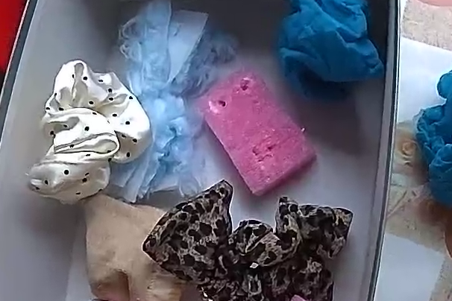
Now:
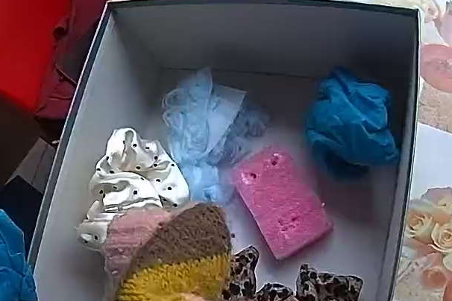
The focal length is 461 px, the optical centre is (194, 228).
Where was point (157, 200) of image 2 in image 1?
[112, 136]
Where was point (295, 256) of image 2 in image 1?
[275, 189]
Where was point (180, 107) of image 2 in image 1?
[139, 36]
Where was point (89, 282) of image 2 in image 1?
[53, 238]
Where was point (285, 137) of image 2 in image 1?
[256, 61]
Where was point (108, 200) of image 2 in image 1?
[58, 140]
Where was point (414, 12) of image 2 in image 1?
out of view
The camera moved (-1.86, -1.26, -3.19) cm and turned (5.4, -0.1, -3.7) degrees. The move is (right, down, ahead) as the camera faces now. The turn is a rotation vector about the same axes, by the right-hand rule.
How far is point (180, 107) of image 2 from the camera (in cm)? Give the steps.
In image 1: (139, 36)
Lens distortion: too large to triangulate
Depth ~ 31.8 cm
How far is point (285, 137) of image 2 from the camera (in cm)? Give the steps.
In image 1: (256, 61)
Lens distortion: too large to triangulate
Depth ~ 32.6 cm
